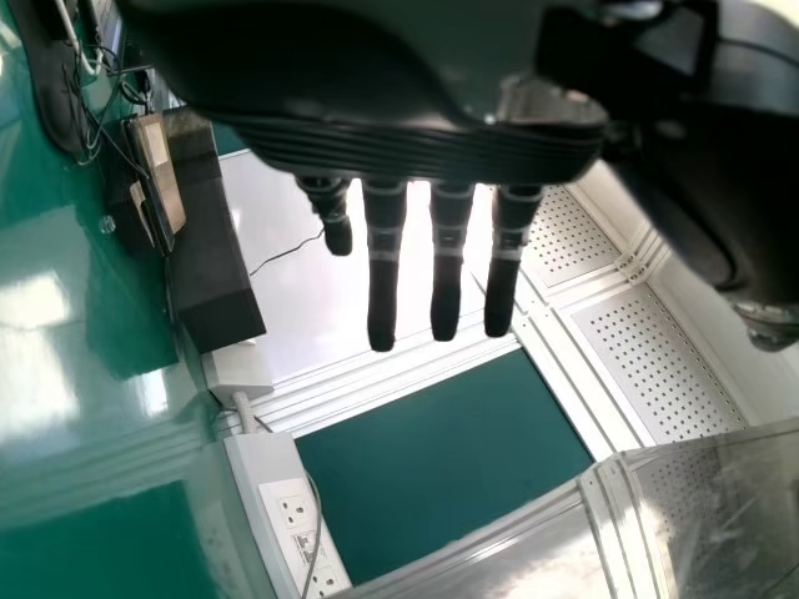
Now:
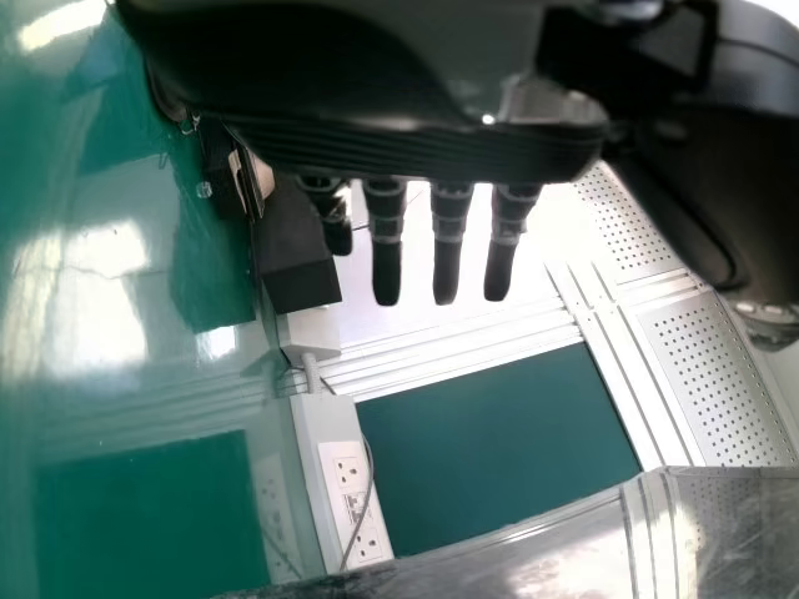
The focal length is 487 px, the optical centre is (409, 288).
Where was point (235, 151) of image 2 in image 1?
[137, 182]
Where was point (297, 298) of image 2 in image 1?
[220, 335]
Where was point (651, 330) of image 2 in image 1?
[587, 328]
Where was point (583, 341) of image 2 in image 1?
[521, 347]
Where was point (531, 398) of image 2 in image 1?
[475, 411]
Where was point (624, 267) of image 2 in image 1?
[553, 270]
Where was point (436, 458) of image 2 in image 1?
[385, 485]
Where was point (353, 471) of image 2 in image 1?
[300, 509]
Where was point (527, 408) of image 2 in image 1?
[472, 422]
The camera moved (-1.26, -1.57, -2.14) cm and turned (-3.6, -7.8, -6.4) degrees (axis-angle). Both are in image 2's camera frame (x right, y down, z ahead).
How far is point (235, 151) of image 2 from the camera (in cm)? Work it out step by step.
Same point in image 1: (137, 182)
Lens distortion: too large to triangulate
Depth by eye ~ 48.0 cm
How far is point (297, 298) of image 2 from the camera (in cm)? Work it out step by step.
Same point in image 1: (220, 335)
Lens distortion: too large to triangulate
Depth by eye ~ 65.5 cm
